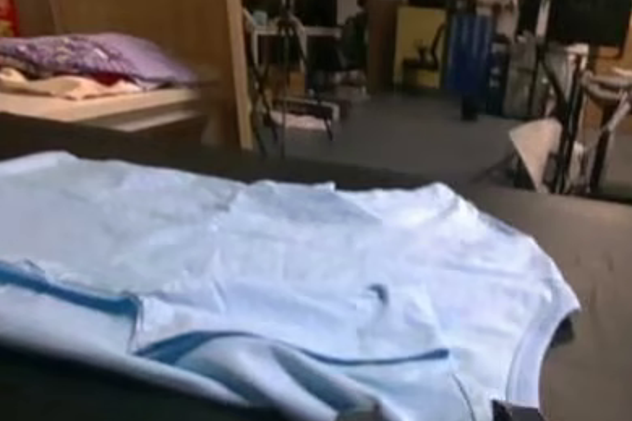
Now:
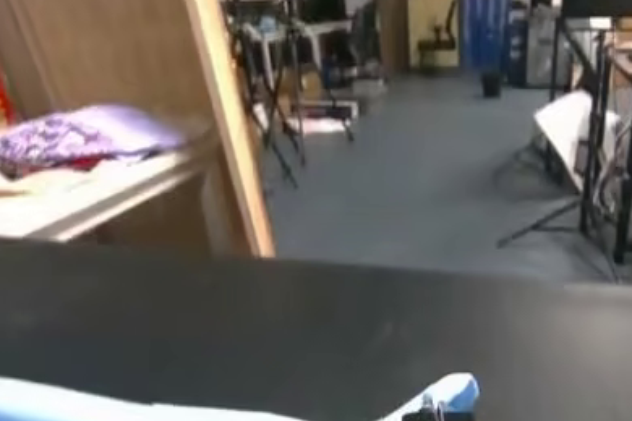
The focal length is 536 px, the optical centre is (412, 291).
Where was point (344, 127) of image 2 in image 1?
[325, 126]
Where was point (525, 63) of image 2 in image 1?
[503, 92]
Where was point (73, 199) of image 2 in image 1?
[95, 107]
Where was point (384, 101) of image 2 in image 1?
[366, 109]
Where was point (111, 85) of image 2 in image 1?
[121, 28]
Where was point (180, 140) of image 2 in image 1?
[193, 78]
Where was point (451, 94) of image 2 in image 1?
[430, 113]
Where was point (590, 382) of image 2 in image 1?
[558, 238]
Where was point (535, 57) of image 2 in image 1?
[513, 85]
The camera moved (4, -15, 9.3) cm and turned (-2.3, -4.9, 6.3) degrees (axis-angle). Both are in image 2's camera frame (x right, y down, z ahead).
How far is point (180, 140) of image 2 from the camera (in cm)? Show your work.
In image 1: (193, 78)
Lens distortion: small
With the camera's turn undone = (193, 78) rotated by (2.3, 4.9, -6.3) degrees = (219, 83)
Shift in y = 83 − 140 = -57 px
Pixels from centre = 83 − 291 = -208 px
Depth = (focal length × move down − pixels from centre × move ahead) / shift = (536 × (-15) − (-208) × 9.3) / (-57) = (-8040 − (-1934.4)) / (-57) = -6105.6 / (-57) = 107.1 cm
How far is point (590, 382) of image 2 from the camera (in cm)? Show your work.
In image 1: (558, 238)
Lens distortion: small
With the camera's turn undone = (558, 238) rotated by (2.3, 4.9, -6.3) degrees = (601, 196)
Shift in y = 196 − 382 = -186 px
Pixels from centre = 196 − 291 = -95 px
Depth = (focal length × move down − pixels from centre × move ahead) / shift = (536 × (-15) − (-95) × 9.3) / (-186) = (-8040 − (-883.5)) / (-186) = -7156.5 / (-186) = 38.5 cm
